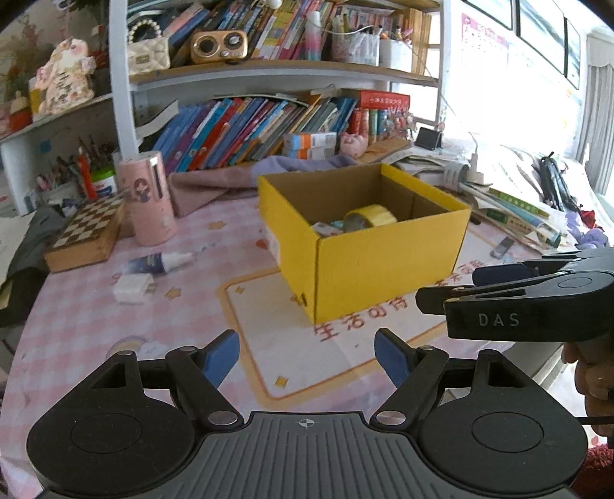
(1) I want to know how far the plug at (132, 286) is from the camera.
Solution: about 34.6 centimetres
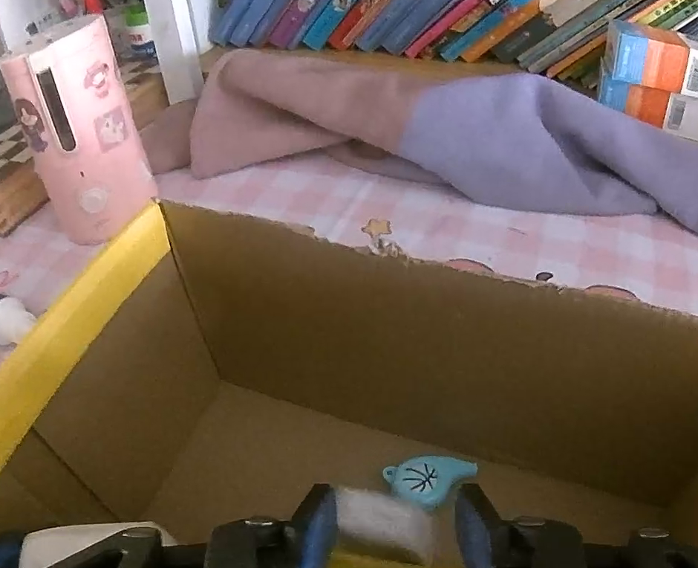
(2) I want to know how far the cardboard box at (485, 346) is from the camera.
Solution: about 18.9 centimetres
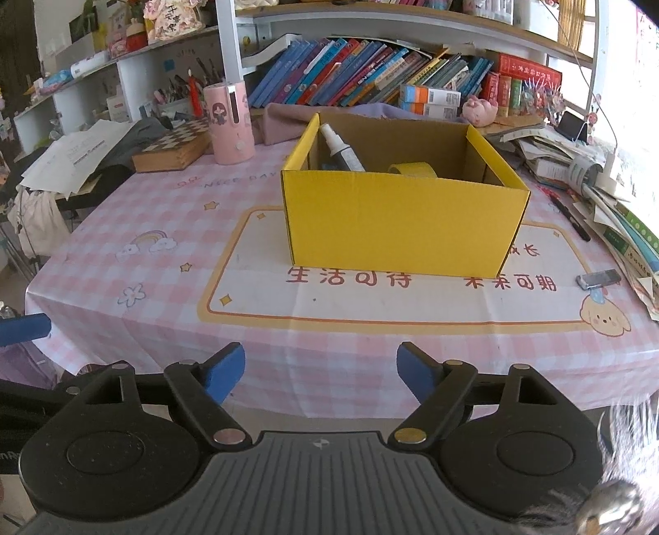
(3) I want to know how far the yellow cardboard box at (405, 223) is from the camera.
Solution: about 28.5 centimetres
